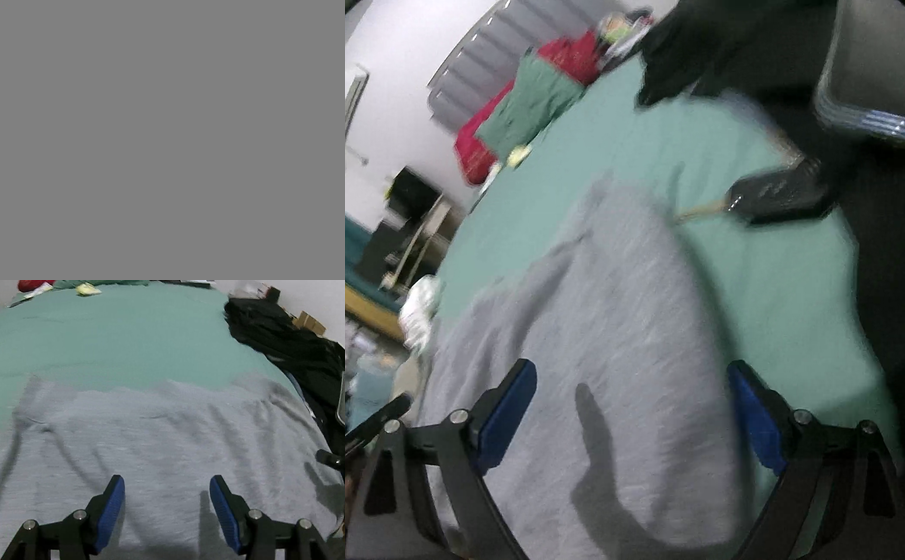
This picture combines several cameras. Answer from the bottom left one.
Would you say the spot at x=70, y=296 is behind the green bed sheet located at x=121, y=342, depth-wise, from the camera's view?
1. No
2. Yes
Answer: 2
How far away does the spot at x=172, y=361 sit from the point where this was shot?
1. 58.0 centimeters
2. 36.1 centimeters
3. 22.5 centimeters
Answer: 2
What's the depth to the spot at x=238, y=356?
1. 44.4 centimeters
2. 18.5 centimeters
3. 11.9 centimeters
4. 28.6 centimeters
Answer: 1
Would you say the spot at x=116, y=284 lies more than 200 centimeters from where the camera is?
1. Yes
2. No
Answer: 2
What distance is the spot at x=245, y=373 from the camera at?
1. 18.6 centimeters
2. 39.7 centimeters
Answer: 2
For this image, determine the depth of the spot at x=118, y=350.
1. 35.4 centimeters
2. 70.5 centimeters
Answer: 1
